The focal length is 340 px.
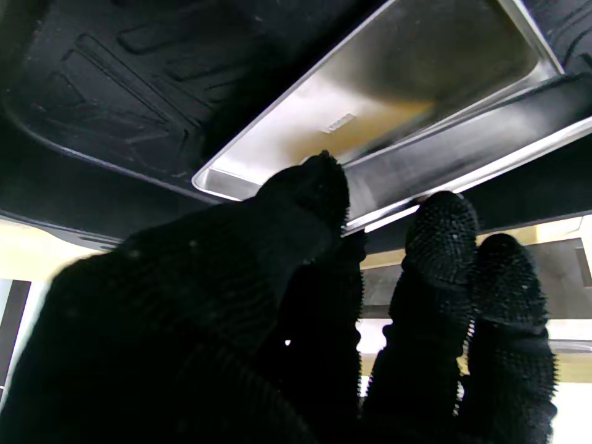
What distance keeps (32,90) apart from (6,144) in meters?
0.054

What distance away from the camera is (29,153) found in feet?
0.748

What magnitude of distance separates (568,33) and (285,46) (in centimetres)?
13.1

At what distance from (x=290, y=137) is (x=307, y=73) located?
0.059 meters

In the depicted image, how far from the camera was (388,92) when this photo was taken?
193 mm

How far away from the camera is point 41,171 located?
23.4cm

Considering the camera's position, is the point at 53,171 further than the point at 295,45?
Yes

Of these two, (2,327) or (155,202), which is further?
(2,327)

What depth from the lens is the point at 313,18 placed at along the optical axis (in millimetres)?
151

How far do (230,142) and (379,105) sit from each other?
0.097 meters

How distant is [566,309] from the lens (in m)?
0.442

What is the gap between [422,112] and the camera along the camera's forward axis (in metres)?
0.208

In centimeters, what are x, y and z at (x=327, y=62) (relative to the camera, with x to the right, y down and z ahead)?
(1.6, -8.0, 17.1)

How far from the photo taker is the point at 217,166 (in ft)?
0.868

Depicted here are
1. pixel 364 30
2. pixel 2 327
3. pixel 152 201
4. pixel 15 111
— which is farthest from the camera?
pixel 2 327

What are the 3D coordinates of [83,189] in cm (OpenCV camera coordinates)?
(-16.5, -2.6, 25.4)

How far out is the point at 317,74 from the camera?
17.8cm

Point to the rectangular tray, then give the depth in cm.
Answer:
(375,80), 18.4 cm
